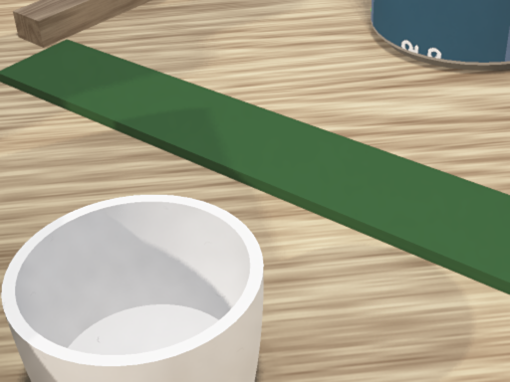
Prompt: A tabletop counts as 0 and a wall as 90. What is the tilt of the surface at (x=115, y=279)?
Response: 83°

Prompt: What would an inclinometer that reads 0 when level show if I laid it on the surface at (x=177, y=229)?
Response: 87°

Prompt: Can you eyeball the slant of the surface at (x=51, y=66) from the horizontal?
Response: 0°

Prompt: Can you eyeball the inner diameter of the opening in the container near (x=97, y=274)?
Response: 45 millimetres

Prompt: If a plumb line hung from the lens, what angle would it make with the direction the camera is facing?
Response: 55°

